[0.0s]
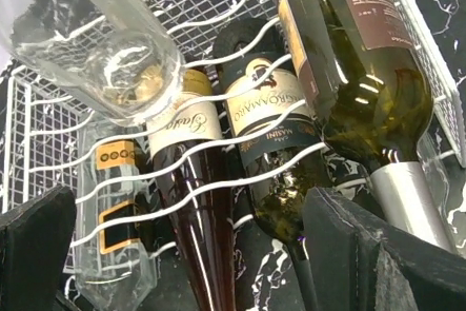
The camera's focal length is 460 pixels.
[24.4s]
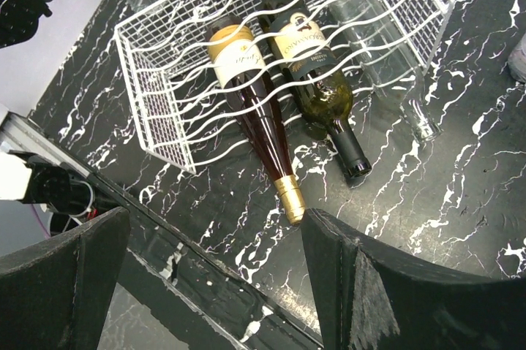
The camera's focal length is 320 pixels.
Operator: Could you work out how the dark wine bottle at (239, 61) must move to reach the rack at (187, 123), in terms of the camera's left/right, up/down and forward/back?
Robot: left: 8.8 centimetres; down: 7.2 centimetres; forward: 10.2 centimetres
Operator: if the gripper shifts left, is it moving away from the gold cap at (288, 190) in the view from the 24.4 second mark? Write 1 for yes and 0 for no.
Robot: 1
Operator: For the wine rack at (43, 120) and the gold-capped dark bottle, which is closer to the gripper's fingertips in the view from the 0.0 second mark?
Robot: the gold-capped dark bottle
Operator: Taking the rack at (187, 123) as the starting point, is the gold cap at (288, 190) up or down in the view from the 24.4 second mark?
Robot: down
